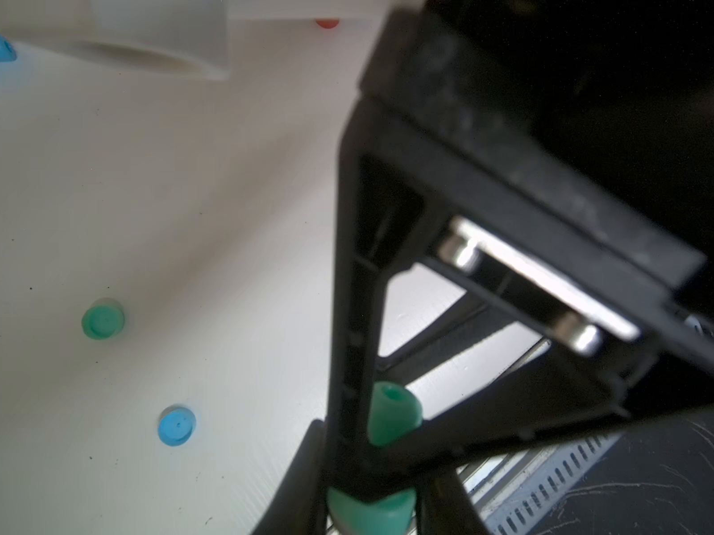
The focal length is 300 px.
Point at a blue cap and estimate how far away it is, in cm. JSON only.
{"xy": [178, 420], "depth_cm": 24.8}
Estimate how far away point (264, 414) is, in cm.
26.2
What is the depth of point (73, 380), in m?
0.238
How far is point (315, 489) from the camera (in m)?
0.069
